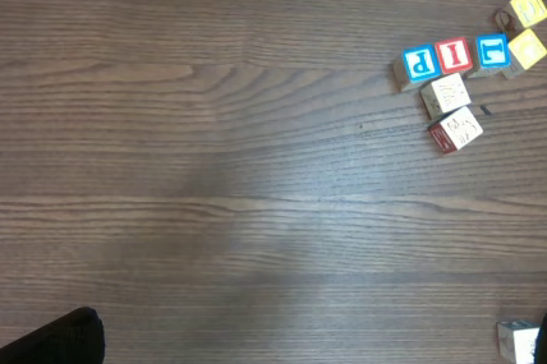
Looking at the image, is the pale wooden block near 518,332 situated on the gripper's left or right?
In this image, the pale wooden block near 518,332 sits on the gripper's right.
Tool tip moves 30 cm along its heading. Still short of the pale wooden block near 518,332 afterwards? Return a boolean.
False
